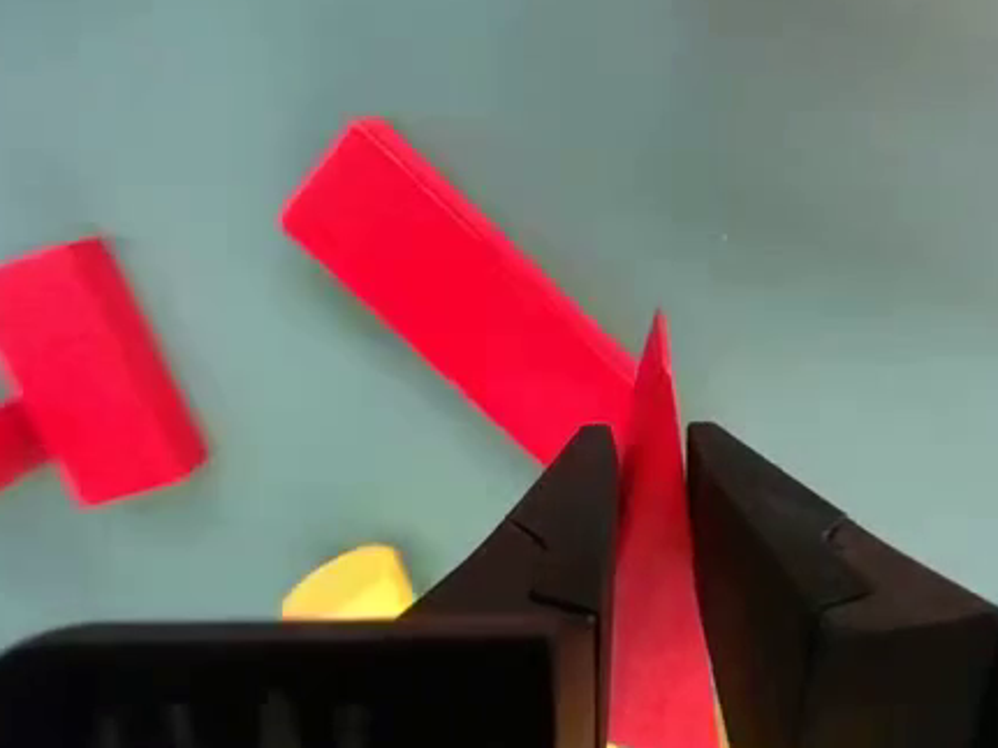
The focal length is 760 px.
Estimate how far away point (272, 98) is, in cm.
16.9
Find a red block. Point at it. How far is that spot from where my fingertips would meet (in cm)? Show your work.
Where the fingertips would meet: pixel (665, 467), depth ≈ 10.9 cm
Red block: pixel (378, 216), depth ≈ 16.1 cm
Ahead = object depth − fingertip depth = 16.1 − 10.9 = 5.2 cm
Right of the fingertips ≈ -5.6 cm
Down from the fingertips ≈ -4.5 cm
Straight-line distance = √(ahead² + right² + down²) = √(5.2² + (-5.6)² + (-4.5)²) = 8.9 cm
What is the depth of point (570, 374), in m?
0.166
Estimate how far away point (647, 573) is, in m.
0.103
